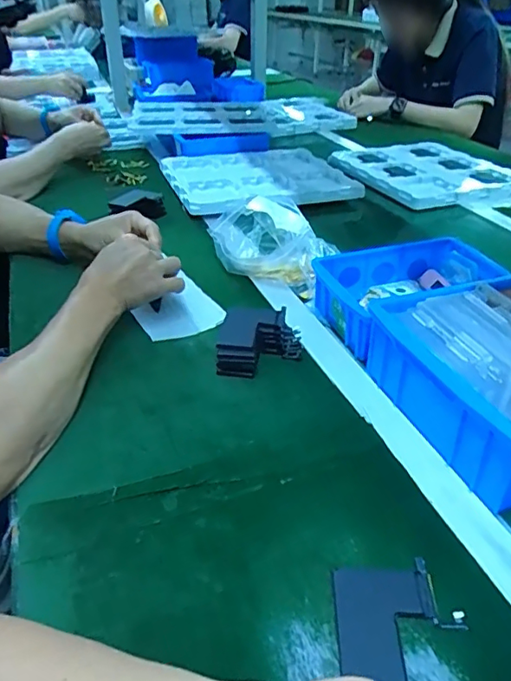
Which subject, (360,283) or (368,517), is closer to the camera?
(368,517)

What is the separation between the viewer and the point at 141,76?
1754mm

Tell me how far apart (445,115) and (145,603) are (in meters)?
1.61

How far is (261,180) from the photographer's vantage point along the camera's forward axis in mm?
1026

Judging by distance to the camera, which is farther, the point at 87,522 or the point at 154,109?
the point at 154,109

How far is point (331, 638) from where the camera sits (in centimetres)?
32.6

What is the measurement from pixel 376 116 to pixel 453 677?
165.8 centimetres

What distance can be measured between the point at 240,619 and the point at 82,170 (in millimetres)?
1013

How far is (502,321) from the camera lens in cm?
48.8

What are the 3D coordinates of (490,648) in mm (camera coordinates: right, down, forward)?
(141, 185, 322)

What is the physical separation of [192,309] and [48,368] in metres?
0.23

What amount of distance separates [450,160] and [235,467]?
3.399ft

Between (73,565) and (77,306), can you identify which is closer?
(73,565)

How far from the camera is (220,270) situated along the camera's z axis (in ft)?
2.48

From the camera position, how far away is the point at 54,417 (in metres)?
0.44

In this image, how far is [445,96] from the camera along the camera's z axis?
1648 mm

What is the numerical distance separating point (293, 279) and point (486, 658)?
0.49 m

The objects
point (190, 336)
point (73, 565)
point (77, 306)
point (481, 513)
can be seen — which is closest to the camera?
point (73, 565)

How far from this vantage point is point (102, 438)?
0.46 meters

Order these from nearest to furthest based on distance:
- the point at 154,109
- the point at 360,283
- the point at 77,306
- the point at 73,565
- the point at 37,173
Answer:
the point at 73,565, the point at 77,306, the point at 360,283, the point at 37,173, the point at 154,109

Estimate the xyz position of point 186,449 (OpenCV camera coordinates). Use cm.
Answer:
(-5.8, 9.1, 44.9)

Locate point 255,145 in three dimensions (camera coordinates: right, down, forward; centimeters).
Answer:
(-0.1, -42.8, 117.6)

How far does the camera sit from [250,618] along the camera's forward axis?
1.097 feet
